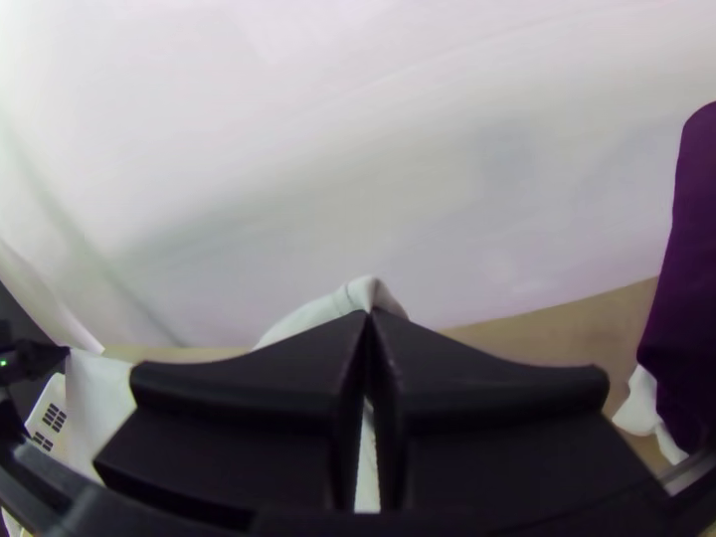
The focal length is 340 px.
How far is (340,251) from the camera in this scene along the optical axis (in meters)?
0.38

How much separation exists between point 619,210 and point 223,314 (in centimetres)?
57.0

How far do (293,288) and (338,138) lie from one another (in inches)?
8.55

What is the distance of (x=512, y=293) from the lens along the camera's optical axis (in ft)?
1.19

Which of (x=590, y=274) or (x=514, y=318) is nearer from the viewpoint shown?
(x=514, y=318)

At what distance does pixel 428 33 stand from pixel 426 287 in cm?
26.8

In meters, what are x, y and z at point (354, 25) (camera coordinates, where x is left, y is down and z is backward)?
(0.005, -0.187, -0.216)

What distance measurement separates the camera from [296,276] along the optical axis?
427mm

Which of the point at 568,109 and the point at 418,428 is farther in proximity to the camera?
the point at 568,109

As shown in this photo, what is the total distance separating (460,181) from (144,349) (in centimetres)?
58.9

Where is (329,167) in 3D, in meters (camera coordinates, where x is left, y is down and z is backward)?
(0.028, -0.096, -0.317)

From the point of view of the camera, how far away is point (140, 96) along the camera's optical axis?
0.29m

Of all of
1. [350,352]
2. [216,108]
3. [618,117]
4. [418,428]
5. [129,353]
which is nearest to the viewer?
[418,428]

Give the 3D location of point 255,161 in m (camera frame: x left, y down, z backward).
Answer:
(0.107, -0.108, -0.330)

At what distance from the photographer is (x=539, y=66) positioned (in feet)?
0.68

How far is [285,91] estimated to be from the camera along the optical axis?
0.27 m

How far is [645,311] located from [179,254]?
0.56 m

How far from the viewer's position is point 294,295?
17.77 inches

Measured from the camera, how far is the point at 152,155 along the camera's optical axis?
35.1 centimetres

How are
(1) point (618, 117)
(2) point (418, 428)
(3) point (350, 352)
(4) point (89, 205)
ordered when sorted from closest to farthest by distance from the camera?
(2) point (418, 428) < (3) point (350, 352) < (1) point (618, 117) < (4) point (89, 205)

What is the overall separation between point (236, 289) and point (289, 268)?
0.12 meters

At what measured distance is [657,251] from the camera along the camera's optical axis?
0.896ft

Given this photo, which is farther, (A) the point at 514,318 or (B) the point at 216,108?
(B) the point at 216,108
